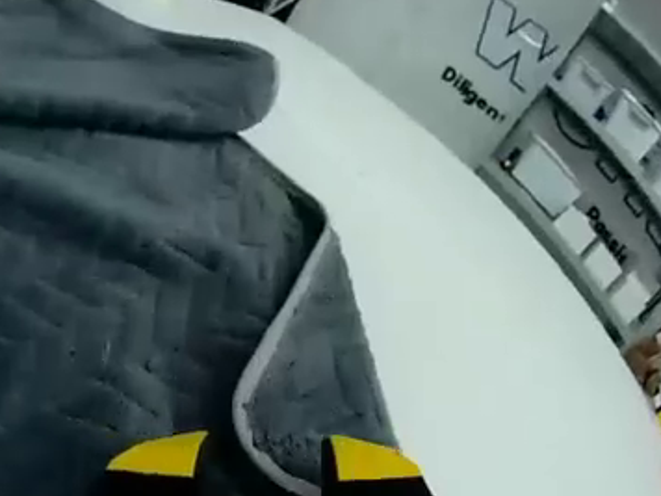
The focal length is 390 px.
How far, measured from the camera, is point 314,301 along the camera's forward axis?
192 mm

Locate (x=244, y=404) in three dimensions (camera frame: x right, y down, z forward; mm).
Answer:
(-27, 51, 120)

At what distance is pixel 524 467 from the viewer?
0.24 metres

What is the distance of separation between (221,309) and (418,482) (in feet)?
0.38

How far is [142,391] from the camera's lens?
120mm

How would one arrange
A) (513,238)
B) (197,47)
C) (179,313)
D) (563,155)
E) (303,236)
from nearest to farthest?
(179,313) < (303,236) < (197,47) < (513,238) < (563,155)

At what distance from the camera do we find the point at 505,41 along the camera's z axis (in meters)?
2.15

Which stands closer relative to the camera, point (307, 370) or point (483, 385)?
point (307, 370)

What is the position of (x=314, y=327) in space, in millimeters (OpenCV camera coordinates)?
(-7, 38, 183)

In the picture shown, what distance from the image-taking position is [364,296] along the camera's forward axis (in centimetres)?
25.7

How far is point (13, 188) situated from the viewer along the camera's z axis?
13.2cm

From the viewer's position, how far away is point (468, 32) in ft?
7.34

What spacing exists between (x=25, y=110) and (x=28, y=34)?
0.567 feet

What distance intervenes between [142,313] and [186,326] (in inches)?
0.75

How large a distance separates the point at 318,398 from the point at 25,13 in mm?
442

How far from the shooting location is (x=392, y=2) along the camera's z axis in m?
2.33

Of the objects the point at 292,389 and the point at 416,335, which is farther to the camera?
the point at 416,335

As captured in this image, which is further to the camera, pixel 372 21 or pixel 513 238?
pixel 372 21

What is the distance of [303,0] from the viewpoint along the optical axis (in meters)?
2.49

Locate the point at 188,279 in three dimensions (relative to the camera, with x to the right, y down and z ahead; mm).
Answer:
(-63, 14, 167)

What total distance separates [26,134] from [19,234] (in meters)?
0.08

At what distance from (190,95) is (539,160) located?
212.3cm

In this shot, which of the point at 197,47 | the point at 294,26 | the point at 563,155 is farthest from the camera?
the point at 294,26
